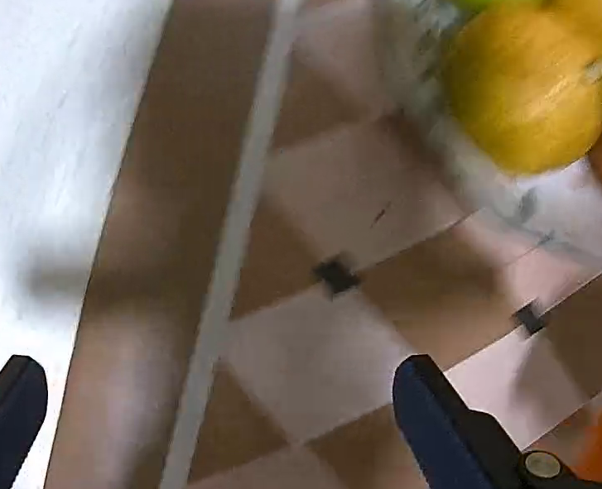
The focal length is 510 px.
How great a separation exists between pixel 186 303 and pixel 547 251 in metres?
0.153

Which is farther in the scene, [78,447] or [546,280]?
[546,280]

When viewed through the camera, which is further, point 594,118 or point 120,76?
point 120,76

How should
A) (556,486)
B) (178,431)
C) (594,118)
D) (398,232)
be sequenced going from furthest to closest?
(398,232)
(178,431)
(594,118)
(556,486)

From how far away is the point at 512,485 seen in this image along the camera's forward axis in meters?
0.074

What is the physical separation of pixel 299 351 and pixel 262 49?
0.118 m

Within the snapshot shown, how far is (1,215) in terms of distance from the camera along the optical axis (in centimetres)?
16.9

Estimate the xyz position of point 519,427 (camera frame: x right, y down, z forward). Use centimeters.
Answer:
(9.7, 7.8, 19.6)

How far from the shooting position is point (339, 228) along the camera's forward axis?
0.190 m

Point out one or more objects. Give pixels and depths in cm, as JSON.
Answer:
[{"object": "bowl", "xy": [546, 205], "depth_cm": 19.2}]

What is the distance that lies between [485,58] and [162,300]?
0.464ft

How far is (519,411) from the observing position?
0.643 feet

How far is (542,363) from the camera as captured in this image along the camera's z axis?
20.0 centimetres

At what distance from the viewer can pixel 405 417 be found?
110mm

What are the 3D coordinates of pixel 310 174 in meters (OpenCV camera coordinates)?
(0.004, -0.026, 0.190)

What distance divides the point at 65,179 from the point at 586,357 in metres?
0.236

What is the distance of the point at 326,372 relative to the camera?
18.4 cm

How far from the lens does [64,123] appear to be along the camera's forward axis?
0.176m
